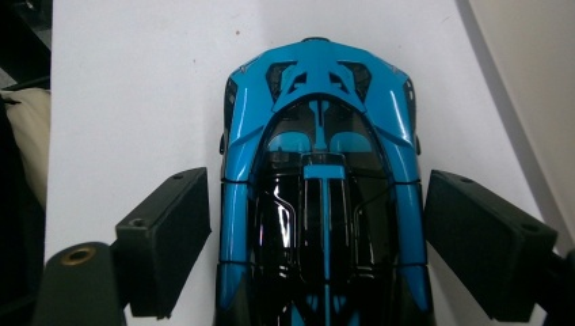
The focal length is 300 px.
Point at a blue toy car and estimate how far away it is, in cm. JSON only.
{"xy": [322, 265], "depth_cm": 7.0}
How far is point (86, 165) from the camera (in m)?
0.124
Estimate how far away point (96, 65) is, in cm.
13.8
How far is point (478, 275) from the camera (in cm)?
6.9
